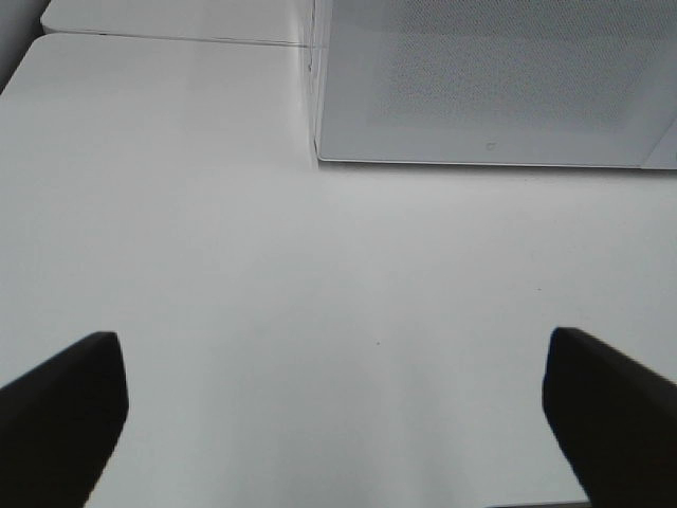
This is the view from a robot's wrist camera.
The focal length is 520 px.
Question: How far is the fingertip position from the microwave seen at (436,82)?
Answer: 39 cm

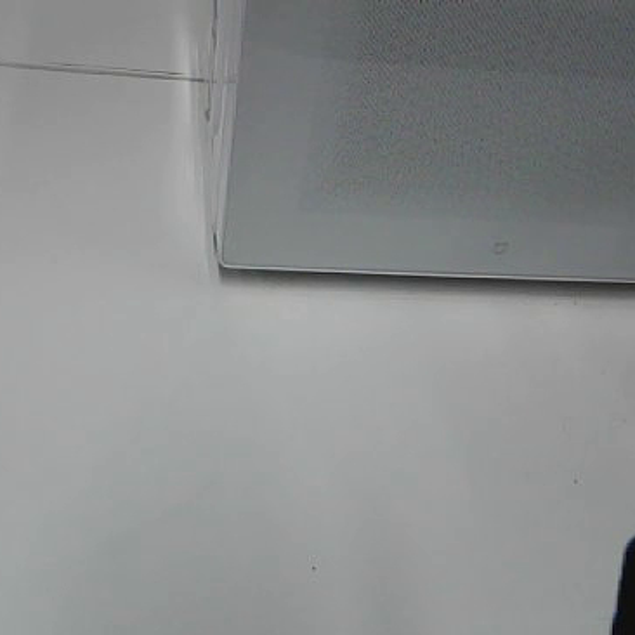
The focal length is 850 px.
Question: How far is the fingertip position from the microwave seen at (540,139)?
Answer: 42 cm

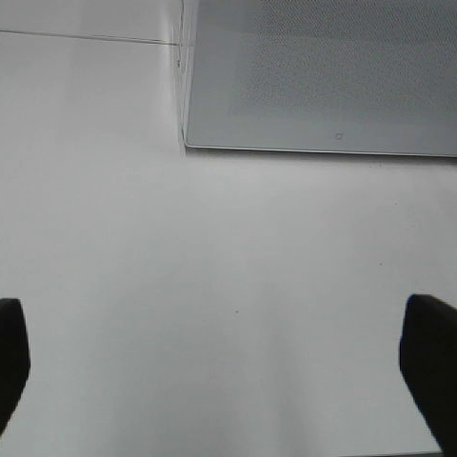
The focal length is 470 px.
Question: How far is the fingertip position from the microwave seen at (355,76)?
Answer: 41 cm

